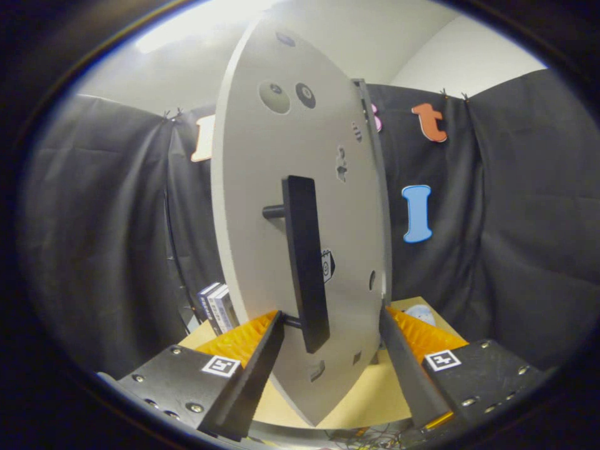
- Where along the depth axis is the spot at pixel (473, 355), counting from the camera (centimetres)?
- Estimated at 4.9 cm.
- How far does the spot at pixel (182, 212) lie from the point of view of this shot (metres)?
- The camera is 0.984 m from the spot at pixel (182, 212).
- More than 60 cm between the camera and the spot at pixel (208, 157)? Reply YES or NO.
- YES
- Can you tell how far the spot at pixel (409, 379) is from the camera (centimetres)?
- Estimated at 6.2 cm.
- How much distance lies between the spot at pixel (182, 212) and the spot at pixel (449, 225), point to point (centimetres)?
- About 140.4 cm.
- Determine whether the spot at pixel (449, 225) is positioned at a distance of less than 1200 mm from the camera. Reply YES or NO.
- YES
